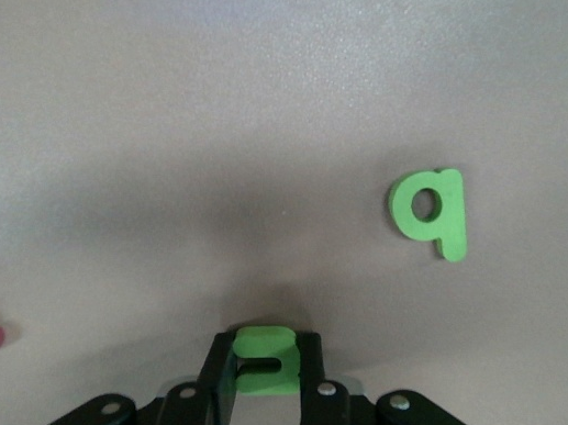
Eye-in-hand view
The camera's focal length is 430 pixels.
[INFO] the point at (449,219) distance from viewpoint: 14.1 centimetres
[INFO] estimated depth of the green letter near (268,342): 14.9 centimetres
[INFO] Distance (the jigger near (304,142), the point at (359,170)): not in the image
